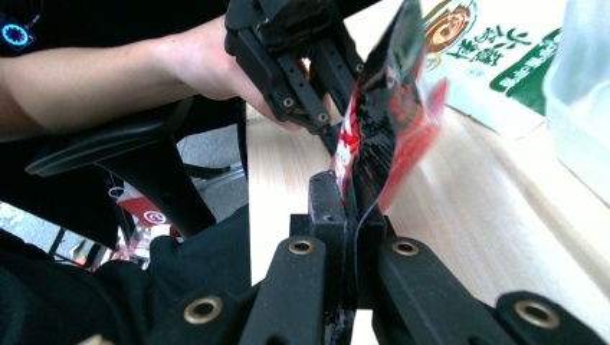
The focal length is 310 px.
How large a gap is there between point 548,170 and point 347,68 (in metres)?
0.140

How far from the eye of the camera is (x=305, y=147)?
29.2 cm

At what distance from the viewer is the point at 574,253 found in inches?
6.29

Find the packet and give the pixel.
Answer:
(384, 118)

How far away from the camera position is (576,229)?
16.6 cm

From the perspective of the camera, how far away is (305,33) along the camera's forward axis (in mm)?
192

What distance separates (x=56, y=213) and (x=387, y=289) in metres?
1.246

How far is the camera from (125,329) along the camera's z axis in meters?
0.264

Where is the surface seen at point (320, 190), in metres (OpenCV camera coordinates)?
(0.005, 0.005, 0.092)

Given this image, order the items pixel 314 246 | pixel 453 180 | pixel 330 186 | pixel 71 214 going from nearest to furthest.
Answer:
pixel 314 246, pixel 330 186, pixel 453 180, pixel 71 214

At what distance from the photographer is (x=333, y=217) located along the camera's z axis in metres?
0.078

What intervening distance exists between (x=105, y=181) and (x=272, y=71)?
1192 mm

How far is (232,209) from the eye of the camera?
49.04 inches

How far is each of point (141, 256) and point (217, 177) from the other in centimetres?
43.2

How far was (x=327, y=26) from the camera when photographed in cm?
19.9

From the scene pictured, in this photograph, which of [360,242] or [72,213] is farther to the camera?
[72,213]

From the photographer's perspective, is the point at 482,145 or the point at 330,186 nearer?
the point at 330,186

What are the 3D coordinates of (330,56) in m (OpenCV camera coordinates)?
(0.016, -0.075, 0.202)
